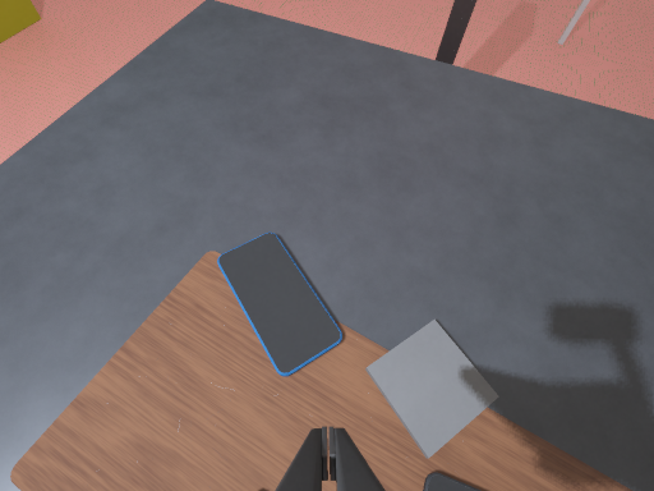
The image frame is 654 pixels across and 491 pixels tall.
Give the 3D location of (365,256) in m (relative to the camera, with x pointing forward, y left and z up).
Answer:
(0.414, -0.046, -0.013)

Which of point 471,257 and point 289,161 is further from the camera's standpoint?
point 289,161

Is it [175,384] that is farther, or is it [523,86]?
[523,86]

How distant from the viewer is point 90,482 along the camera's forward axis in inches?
11.31

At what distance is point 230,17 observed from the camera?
26.50 inches

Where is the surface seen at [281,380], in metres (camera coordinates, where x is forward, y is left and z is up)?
(0.336, 0.043, -0.129)

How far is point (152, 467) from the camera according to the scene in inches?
11.61

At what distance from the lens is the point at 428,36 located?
2366 millimetres

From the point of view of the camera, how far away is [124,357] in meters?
0.339

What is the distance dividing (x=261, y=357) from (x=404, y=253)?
0.199 metres

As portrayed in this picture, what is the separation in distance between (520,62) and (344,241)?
2.503 metres

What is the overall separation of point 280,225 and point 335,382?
0.192 metres

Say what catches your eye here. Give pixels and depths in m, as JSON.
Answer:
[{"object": "tile", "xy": [431, 386], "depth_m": 0.333}, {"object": "phone", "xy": [279, 303], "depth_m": 0.368}]

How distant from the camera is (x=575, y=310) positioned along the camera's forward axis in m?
0.393

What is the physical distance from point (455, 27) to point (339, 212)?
3.968 feet

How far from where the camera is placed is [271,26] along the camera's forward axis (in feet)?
2.180

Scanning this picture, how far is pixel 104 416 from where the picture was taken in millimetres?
313
